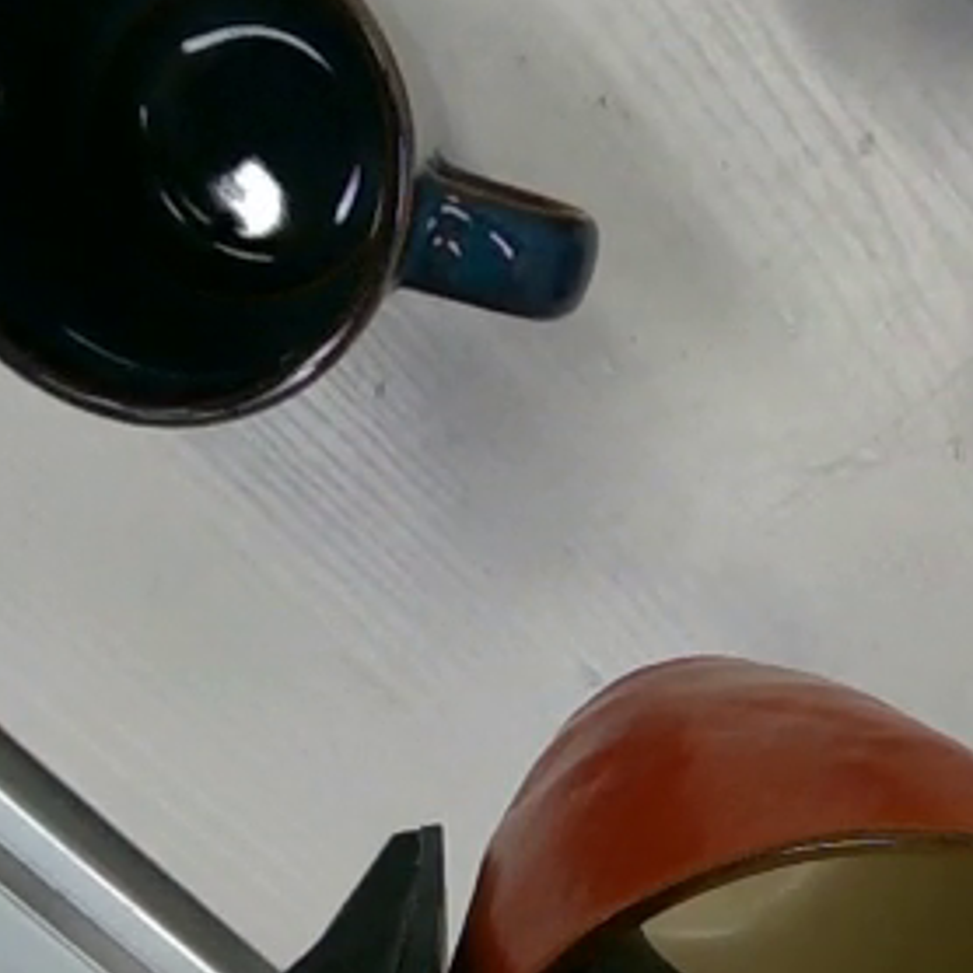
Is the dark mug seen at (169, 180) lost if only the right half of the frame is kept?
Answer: yes
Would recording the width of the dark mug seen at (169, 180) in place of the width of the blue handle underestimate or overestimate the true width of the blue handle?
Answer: overestimate
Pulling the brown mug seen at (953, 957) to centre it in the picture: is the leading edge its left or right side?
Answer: left
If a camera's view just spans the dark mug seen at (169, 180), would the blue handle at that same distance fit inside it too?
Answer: yes
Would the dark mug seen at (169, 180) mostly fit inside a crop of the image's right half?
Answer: no
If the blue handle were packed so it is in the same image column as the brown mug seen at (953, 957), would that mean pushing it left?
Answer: no
